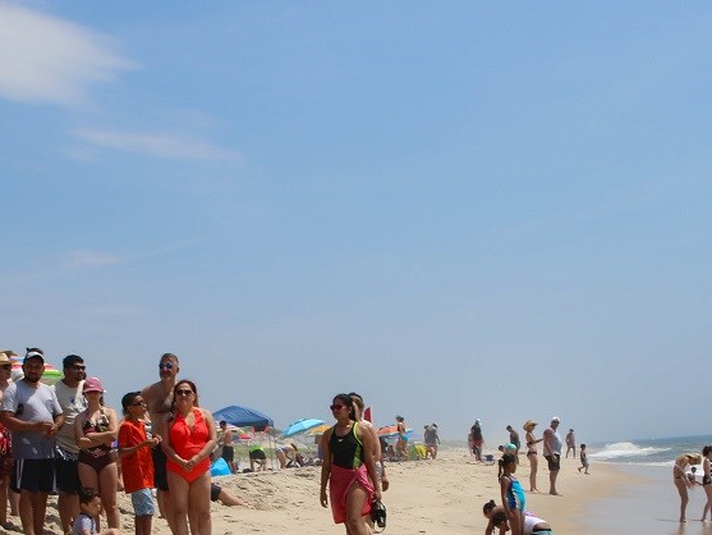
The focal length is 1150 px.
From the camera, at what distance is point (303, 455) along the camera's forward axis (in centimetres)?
3223

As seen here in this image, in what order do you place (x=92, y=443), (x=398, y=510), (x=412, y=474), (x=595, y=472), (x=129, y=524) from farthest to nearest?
(x=595, y=472) > (x=412, y=474) > (x=398, y=510) > (x=129, y=524) > (x=92, y=443)

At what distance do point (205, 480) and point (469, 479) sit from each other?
61.0ft

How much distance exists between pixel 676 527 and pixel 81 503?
37.5 feet

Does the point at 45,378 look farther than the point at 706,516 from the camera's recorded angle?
No

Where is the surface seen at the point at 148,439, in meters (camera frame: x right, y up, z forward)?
(-1.81, -1.50, 9.90)

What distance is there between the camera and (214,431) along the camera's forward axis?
9.76 metres

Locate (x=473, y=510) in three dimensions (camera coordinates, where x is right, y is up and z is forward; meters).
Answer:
(2.01, -4.14, 19.52)

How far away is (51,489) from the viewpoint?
9.45 m

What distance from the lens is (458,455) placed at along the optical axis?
4655 cm

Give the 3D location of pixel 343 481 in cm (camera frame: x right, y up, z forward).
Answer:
(-11, -184, 980)

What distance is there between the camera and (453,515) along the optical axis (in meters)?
18.1

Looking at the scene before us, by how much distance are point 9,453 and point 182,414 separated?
1.58m

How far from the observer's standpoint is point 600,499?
25488mm

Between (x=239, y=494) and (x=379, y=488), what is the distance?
6.04 metres

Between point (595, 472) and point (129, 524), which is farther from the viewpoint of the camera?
point (595, 472)

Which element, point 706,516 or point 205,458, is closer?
point 205,458

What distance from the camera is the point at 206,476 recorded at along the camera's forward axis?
9.73 metres

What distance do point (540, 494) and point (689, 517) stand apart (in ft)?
19.7

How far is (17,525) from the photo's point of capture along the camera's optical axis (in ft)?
32.9

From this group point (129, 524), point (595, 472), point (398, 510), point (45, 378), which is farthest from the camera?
point (595, 472)

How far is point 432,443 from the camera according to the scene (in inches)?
1510

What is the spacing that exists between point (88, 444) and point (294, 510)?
6.31m
